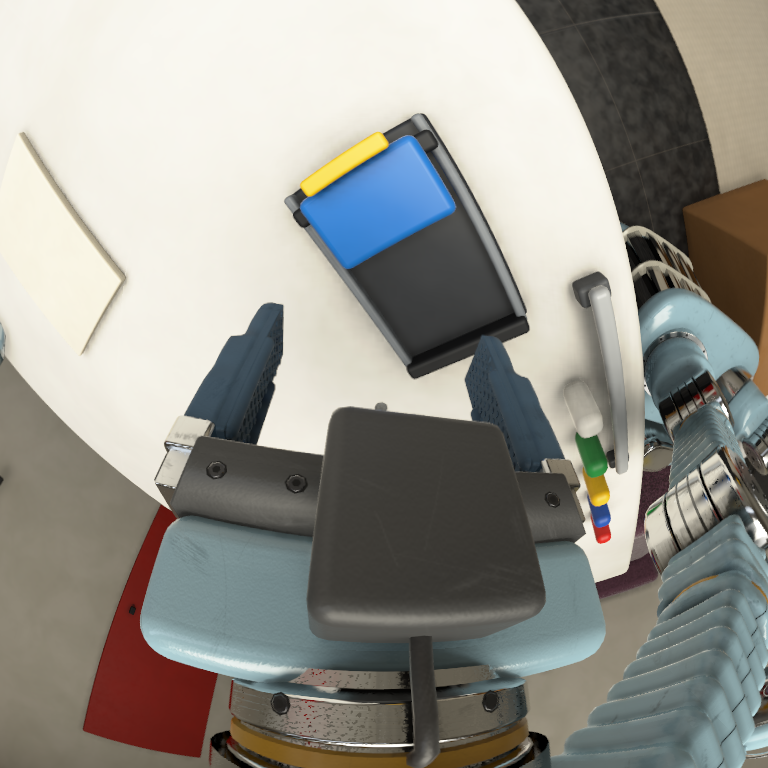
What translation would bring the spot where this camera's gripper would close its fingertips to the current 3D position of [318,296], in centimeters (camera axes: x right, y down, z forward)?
(-5.5, -5.6, 12.5)

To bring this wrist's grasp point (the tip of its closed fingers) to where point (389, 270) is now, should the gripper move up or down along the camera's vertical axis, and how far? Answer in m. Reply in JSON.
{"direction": "up", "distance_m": 0.069}

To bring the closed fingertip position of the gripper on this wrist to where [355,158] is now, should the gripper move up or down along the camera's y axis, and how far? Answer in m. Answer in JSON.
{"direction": "up", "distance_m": 0.111}

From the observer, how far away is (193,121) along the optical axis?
18.1 cm

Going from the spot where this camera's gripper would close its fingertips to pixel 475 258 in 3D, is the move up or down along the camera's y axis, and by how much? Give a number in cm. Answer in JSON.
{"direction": "up", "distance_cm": 7.6}

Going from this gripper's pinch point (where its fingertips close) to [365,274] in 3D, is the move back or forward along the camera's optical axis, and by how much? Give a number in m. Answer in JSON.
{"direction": "forward", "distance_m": 0.100}

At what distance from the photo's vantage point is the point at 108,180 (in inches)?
8.10

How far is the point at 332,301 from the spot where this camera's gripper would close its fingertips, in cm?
14.3

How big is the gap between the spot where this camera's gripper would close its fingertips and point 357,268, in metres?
0.122

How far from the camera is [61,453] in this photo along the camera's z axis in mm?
1540

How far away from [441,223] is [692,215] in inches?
44.11

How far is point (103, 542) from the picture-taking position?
5.196 ft

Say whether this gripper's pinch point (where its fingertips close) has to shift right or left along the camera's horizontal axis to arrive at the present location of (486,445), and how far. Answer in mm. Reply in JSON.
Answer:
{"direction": "right", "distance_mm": 19}

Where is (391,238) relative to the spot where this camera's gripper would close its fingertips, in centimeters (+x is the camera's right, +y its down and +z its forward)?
(0.7, -7.7, 5.2)

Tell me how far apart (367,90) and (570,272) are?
210mm

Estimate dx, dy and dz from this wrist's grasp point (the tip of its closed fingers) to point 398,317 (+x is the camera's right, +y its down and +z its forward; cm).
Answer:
(1.4, -3.7, 12.2)

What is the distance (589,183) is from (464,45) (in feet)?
0.443

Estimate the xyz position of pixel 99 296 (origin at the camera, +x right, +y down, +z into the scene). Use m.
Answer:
(-0.319, -0.098, 0.278)

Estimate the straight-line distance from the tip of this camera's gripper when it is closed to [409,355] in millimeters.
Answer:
142

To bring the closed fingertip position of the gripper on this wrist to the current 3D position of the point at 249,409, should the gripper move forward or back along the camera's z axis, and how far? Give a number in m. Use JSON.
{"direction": "back", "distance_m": 0.049}
